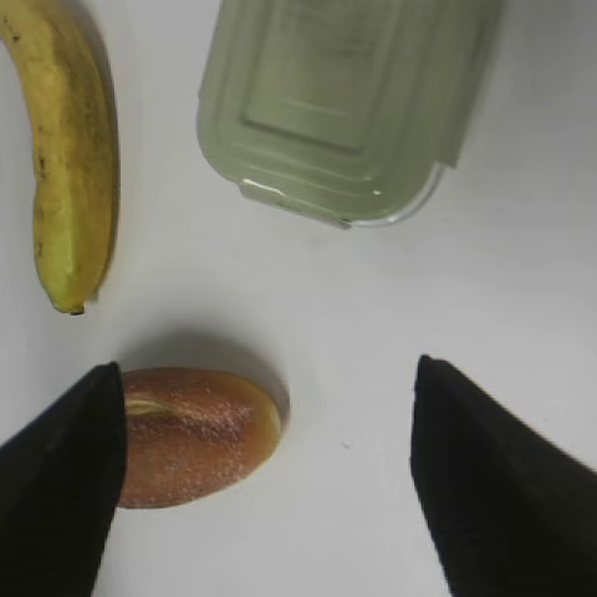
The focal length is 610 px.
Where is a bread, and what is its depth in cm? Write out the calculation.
Position in the image: (202, 425)
Opposite edges: (200, 370), (200, 496)
Size in pixels = 496 − 370 = 126 px
Physical size ≈ 5.7 cm
Depth = focal length × physical size ÷ size in pixels = 610 × 5.7 ÷ 126 = 27.6 cm
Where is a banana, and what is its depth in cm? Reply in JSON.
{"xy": [64, 81], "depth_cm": 30.9}
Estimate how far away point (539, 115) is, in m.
0.26
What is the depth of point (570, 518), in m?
0.07
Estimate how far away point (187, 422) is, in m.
0.27
